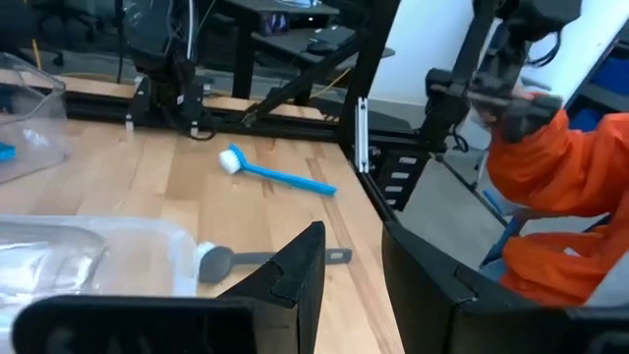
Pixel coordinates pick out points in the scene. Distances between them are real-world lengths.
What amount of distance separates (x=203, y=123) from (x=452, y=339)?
62.1 cm

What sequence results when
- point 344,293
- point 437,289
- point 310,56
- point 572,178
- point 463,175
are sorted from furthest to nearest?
1. point 463,175
2. point 310,56
3. point 572,178
4. point 344,293
5. point 437,289

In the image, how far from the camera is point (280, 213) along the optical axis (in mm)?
488

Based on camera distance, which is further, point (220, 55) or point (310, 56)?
point (220, 55)

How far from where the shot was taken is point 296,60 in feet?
4.08

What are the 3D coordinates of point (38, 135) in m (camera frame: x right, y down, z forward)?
(-0.367, -0.060, 0.415)

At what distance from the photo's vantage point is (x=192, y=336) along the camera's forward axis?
3.5 centimetres

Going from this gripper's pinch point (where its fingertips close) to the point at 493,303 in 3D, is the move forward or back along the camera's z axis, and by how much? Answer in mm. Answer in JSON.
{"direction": "back", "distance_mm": 53}

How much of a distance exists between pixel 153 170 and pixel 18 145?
161 mm

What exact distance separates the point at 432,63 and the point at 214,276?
2.90 meters

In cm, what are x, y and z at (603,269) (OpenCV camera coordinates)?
(48.8, 15.2, 53.7)

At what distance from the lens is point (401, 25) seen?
2.54 m

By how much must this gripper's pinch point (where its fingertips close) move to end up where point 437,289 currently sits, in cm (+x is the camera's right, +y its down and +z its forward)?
(1.4, 0.2, -4.7)

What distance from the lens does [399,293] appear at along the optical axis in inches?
3.29

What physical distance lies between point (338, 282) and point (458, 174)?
2.53m

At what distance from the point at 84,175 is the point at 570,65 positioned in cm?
295.0

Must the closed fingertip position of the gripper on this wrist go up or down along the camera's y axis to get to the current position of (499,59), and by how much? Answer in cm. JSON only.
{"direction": "up", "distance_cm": 17.8}

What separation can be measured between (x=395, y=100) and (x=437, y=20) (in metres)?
0.72

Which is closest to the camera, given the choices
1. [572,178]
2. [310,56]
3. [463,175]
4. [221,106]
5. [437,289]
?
[437,289]

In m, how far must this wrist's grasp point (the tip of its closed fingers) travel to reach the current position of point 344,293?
0.31

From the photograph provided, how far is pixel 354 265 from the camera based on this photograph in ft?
1.44

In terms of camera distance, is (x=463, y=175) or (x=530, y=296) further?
(x=463, y=175)

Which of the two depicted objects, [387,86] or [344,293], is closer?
[344,293]

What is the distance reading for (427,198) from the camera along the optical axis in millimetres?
2233

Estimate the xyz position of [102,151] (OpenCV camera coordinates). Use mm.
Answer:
(-339, -46, 499)

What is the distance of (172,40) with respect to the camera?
0.51 metres

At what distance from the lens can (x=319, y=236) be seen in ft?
0.30
